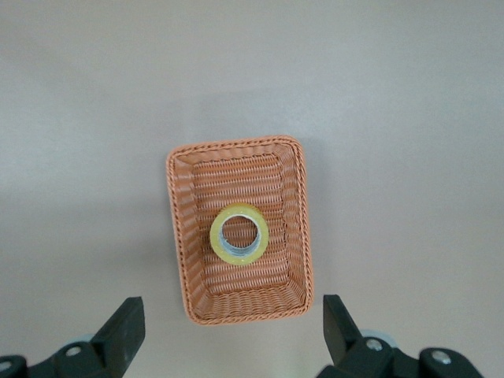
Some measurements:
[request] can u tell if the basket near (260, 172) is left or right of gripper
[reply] right
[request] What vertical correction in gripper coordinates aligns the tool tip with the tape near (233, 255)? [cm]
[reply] down by 11.0 cm
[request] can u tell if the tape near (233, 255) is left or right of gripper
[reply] left
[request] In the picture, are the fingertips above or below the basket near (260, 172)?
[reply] below
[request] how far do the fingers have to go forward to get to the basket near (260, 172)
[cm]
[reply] ~44.5 cm
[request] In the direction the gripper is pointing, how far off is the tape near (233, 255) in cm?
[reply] ~40.0 cm
